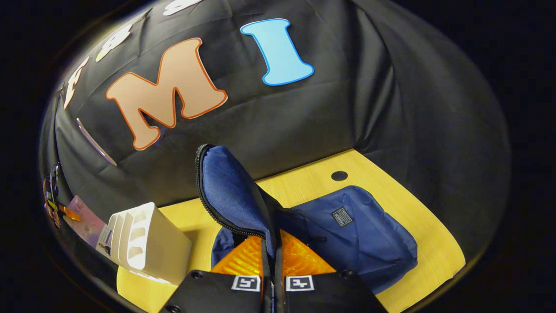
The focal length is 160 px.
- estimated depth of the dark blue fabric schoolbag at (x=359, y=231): 243 mm.
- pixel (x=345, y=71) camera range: 404 mm.
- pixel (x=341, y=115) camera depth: 484 mm.
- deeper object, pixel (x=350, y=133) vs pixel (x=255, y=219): Pixel (x=350, y=133).
